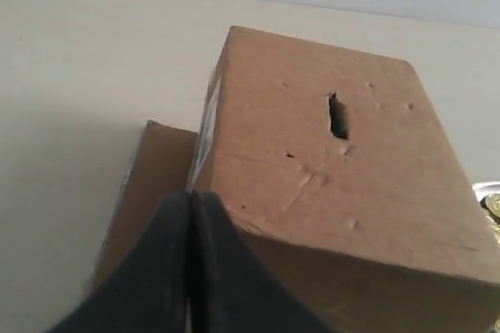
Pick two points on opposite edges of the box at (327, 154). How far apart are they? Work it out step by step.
Real size ~ 20.8 cm
Opposite edges: (224, 46), (490, 325)
Size in the image = sqrt((490 - 224)**2 + (325 - 46)**2) = 385 px
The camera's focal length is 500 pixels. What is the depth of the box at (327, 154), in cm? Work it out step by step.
Depth = focal length * real size / size in the image = 500 * 20.8 / 385 = 27.0 cm
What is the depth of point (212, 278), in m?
0.080
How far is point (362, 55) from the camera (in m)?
0.360
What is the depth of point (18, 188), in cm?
35.0
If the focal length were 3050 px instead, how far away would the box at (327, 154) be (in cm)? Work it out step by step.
Depth = focal length * real size / size in the image = 3050 * 20.8 / 385 = 164.8 cm
